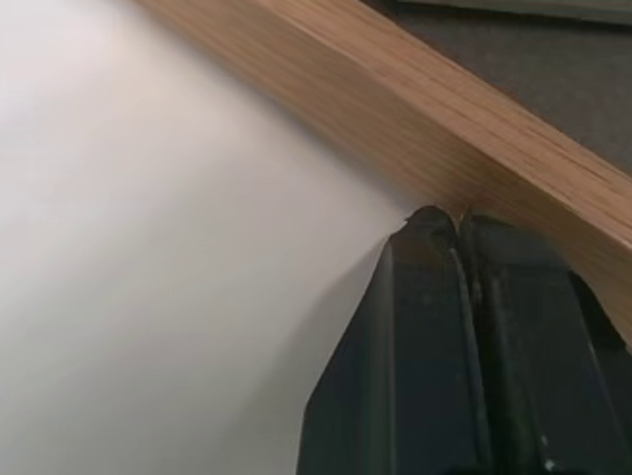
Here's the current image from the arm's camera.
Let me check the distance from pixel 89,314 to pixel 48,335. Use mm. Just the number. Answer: 6
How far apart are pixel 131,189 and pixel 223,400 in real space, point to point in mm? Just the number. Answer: 34
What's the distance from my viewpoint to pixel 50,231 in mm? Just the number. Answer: 112
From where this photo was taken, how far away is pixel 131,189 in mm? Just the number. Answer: 114
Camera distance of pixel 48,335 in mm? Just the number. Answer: 106
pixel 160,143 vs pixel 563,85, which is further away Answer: pixel 160,143
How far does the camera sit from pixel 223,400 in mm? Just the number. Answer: 102
